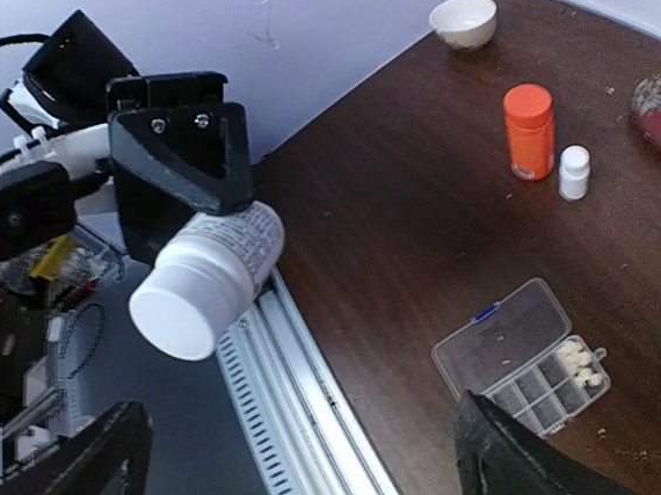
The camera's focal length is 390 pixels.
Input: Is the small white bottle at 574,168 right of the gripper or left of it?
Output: right
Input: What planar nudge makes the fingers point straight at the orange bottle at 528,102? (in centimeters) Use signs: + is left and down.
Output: -23.7, -5.4
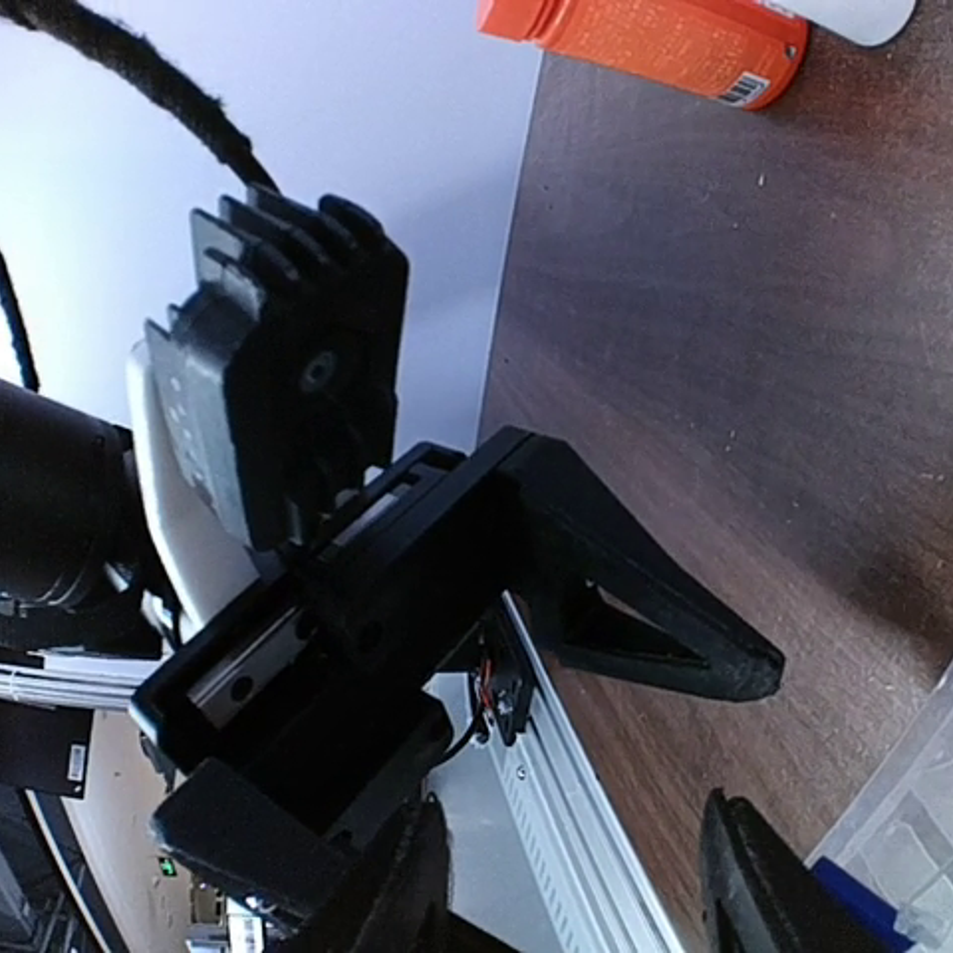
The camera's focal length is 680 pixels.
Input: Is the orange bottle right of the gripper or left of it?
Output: right
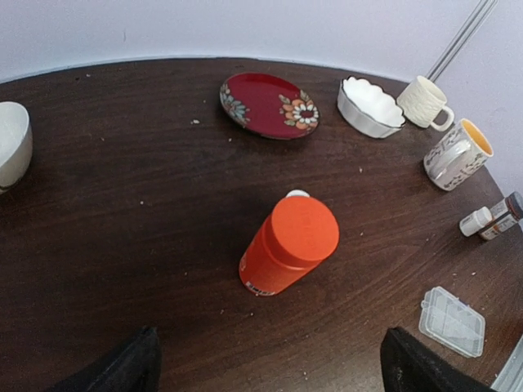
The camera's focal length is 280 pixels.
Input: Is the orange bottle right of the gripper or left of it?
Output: right
